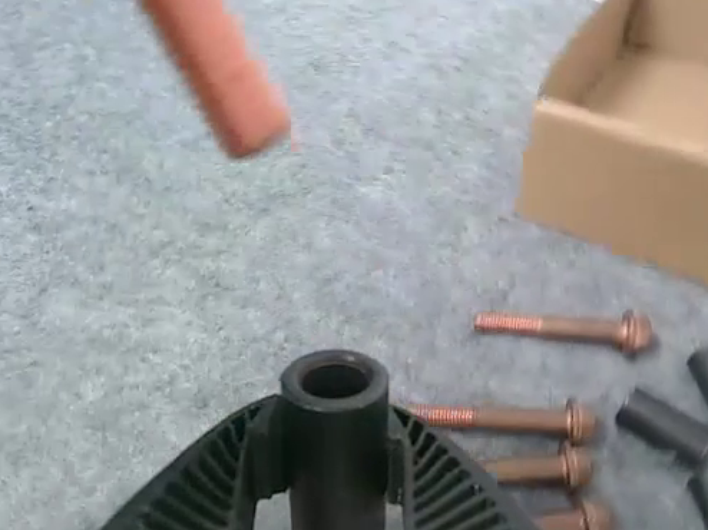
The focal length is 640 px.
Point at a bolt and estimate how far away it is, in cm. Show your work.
Pixel: (628, 333)
Opposite edges: (499, 333), (652, 333)
Size in pixels = 652 - 499 = 153 px
Physical size ~ 6.4 cm
Depth = focal length * physical size / size in pixels = 640 * 6.4 / 153 = 26.8 cm
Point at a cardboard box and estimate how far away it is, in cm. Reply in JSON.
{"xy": [672, 151], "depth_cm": 26.7}
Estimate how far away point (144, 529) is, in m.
0.091
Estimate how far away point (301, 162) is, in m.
0.367
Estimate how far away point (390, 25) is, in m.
0.451
